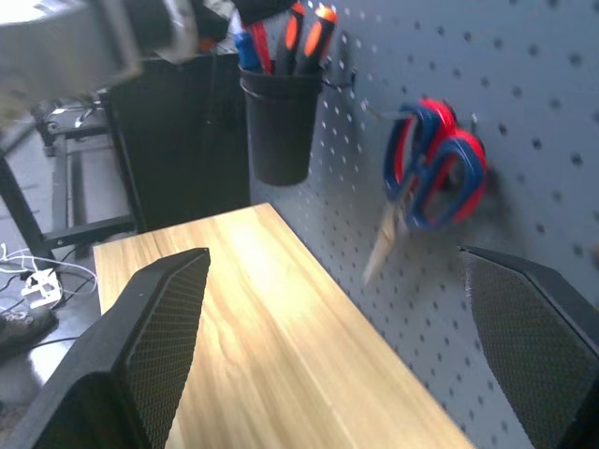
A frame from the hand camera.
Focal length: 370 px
Query: Need the farther of point (268,108) and point (360,343) from the camera.
Result: point (360,343)
Query: How far does the camera sit from point (193,224)?
Result: 0.597 metres
Query: What depth does the camera see point (246,412) at?
Result: 0.348 metres
Query: how far away is point (219,412) from the camera in this shot
Result: 0.347 metres
Query: Going by depth from the camera, is point (372,264) the nearer one relative to point (343,15)?
Result: no
Query: Could you tell me how far apart point (360,343) and point (246,412) really are?
Result: 0.141 metres
